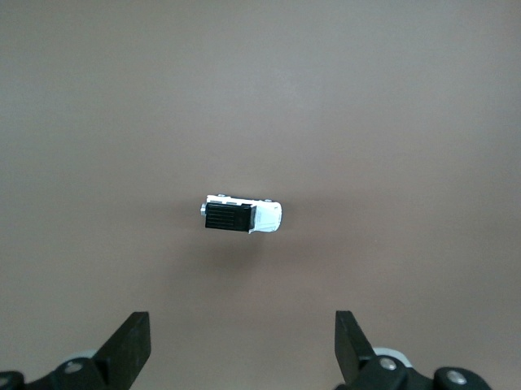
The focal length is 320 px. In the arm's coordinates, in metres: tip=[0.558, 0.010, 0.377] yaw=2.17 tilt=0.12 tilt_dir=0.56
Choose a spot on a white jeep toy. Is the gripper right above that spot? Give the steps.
White jeep toy: pixel (226, 213)
Going straight down, the gripper lands at: (258, 187)
Error right in the picture ~ -0.050 m
Error up in the picture ~ -0.031 m
Picture right, in the arm's axes = (cos(yaw), sin(yaw)) = (cos(2.17), sin(2.17)) = (-0.564, 0.826)
Picture up, in the arm's axes = (-sin(yaw), cos(yaw)) = (-0.826, -0.564)
Move = error right * picture right + error up * picture up = -0.050 * (-0.564, 0.826) + (-0.031) * (-0.826, -0.564) = (0.054, -0.024) m
Target = tip + move = (0.558, 0.010) + (0.054, -0.024) = (0.612, -0.014) m
Length of the move = sqrt(0.054**2 + (-0.024)**2) = 0.059 m
Lined up (within 0.02 m)? 0.059 >= 0.02, so no
